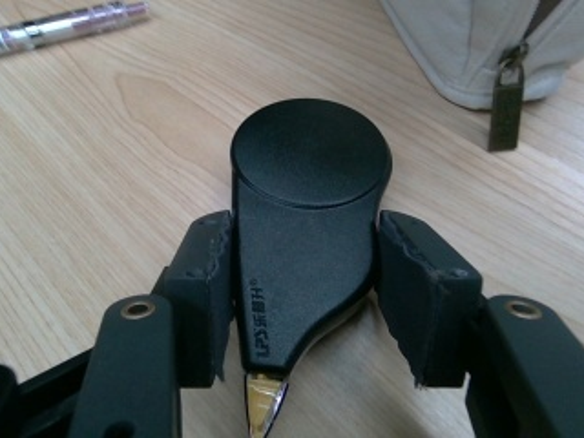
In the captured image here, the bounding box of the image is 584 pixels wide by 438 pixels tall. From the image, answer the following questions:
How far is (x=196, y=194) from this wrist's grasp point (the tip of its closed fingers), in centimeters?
4.5

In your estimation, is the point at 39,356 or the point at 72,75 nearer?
the point at 39,356

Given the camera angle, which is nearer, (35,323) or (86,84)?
(35,323)

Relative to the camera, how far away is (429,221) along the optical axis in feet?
0.41

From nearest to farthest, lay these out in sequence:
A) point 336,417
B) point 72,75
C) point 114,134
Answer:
1. point 336,417
2. point 114,134
3. point 72,75

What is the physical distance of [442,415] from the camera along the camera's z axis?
0.10m

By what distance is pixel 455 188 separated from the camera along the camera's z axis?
131mm

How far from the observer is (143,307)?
6.7 centimetres

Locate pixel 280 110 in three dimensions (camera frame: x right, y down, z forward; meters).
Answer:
(-0.004, -0.031, 0.114)

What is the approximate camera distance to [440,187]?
0.431 ft

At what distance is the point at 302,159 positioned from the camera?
100 mm

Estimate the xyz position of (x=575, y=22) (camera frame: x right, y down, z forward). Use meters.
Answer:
(0.084, -0.058, 0.121)

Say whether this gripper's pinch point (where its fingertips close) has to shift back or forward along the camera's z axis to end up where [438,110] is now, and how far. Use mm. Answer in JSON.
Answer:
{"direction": "forward", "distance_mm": 39}

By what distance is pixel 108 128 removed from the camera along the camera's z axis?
156 millimetres

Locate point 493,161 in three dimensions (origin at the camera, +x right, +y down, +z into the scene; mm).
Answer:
(68, -19, 136)

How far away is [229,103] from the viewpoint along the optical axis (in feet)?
0.53

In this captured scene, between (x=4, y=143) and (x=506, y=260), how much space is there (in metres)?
0.19

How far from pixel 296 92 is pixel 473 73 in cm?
6.5

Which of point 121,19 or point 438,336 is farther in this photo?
point 121,19

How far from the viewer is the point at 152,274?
119mm

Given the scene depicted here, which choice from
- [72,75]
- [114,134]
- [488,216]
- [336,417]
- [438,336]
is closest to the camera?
[438,336]

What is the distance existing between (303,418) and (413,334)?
38mm

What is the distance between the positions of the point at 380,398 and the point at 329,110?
0.256ft

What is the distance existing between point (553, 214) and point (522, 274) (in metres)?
0.03

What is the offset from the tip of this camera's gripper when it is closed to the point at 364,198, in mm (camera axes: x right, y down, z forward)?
(14, -11, -17)

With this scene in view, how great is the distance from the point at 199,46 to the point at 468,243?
0.14 metres

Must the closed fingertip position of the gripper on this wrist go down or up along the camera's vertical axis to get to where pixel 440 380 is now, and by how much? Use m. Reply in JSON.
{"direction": "down", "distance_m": 0.023}
